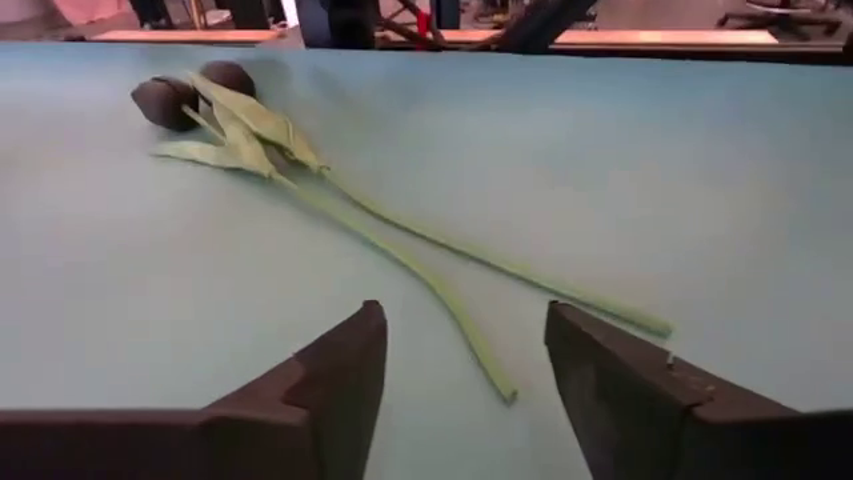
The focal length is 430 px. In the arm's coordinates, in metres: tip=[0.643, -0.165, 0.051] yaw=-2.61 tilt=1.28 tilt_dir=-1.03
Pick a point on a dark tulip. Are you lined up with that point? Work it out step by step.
Dark tulip: at (223, 72)
Spot straight below the gripper: (465, 405)
Error right in the picture: about -0.153 m
Error up in the picture: about 0.227 m
Picture right, in the arm's axes = (cos(yaw), sin(yaw)) = (cos(-2.61), sin(-2.61)) = (-0.862, -0.507)
Picture up, in the arm's axes = (-sin(yaw), cos(yaw)) = (0.507, -0.862)
Move = error right * picture right + error up * picture up = -0.153 * (-0.862, -0.507) + 0.227 * (0.507, -0.862) = (0.247, -0.118) m
New position = tip + move = (0.643, -0.165) + (0.247, -0.118) = (0.890, -0.283) m
Distance to move = sqrt(0.247^2 + (-0.118)^2) = 0.274 m
Lined up (within 0.02 m)? 0.274 >= 0.02, so no
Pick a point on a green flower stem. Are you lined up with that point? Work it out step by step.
Green flower stem: at (496, 374)
Spot straight below the gripper: (465, 405)
Error right in the picture: about 0.011 m
Error up in the picture: about 0.010 m
Picture right, in the arm's axes = (cos(yaw), sin(yaw)) = (cos(-2.61), sin(-2.61)) = (-0.862, -0.507)
Picture up, in the arm's axes = (-sin(yaw), cos(yaw)) = (0.507, -0.862)
Move = error right * picture right + error up * picture up = 0.011 * (-0.862, -0.507) + 0.010 * (0.507, -0.862) = (-0.004, -0.014) m
New position = tip + move = (0.643, -0.165) + (-0.004, -0.014) = (0.639, -0.179) m
Distance to move = sqrt((-0.004)^2 + (-0.014)^2) = 0.015 m
Lined up (within 0.02 m)? 0.015 < 0.02, so yes
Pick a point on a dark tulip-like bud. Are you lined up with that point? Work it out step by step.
Dark tulip-like bud: at (161, 95)
Spot straight below the gripper: (465, 405)
Error right in the picture: about -0.191 m
Error up in the picture: about 0.211 m
Picture right, in the arm's axes = (cos(yaw), sin(yaw)) = (cos(-2.61), sin(-2.61)) = (-0.862, -0.507)
Picture up, in the arm's axes = (-sin(yaw), cos(yaw)) = (0.507, -0.862)
Move = error right * picture right + error up * picture up = -0.191 * (-0.862, -0.507) + 0.211 * (0.507, -0.862) = (0.272, -0.085) m
New position = tip + move = (0.643, -0.165) + (0.272, -0.085) = (0.915, -0.250) m
Distance to move = sqrt(0.272^2 + (-0.085)^2) = 0.285 m
Lined up (within 0.02 m)? 0.285 >= 0.02, so no
